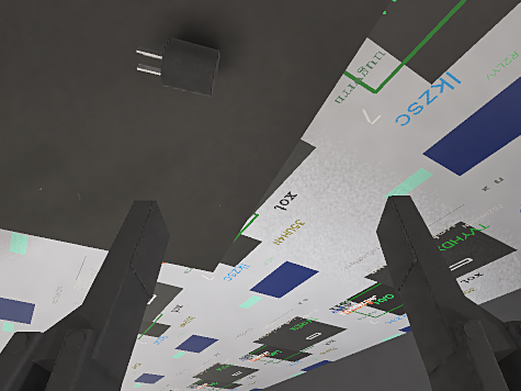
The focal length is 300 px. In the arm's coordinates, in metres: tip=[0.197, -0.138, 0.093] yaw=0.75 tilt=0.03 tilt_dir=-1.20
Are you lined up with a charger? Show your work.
Charger: at (184, 66)
Going straight down, the gripper lands at: (272, 65)
Offset right in the picture ≈ -0.058 m
Offset up in the picture ≈ 0.016 m
Picture right, in the arm's axes = (cos(yaw), sin(yaw)) = (cos(0.75), sin(0.75)) = (0.732, 0.682)
Picture up, in the arm's axes = (-sin(yaw), cos(yaw)) = (-0.682, 0.732)
Move = offset right × picture right + offset up × picture up = -0.058 × (0.732, 0.682) + 0.016 × (-0.682, 0.732) = (-0.053, -0.028) m
Target = tip + move = (0.197, -0.138) + (-0.053, -0.028) = (0.144, -0.166) m
Distance to move = √((-0.053)² + (-0.028)²) = 0.060 m
Lined up (within 0.02 m)? 0.060 ≥ 0.02, so no
